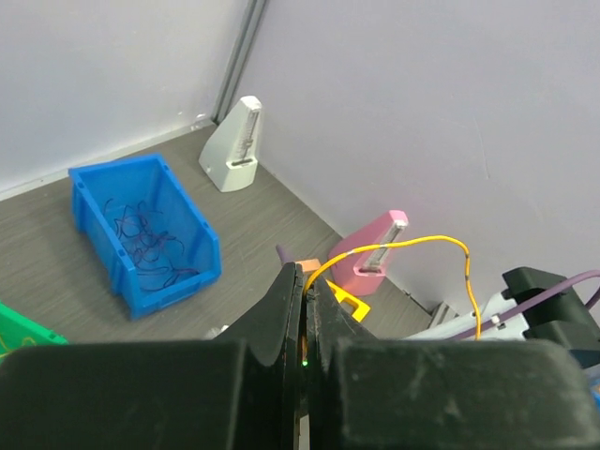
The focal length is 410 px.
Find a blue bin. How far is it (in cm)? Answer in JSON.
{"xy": [142, 222], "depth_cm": 74.0}
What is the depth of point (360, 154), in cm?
90.0
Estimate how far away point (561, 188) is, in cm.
71.4
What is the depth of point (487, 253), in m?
0.84
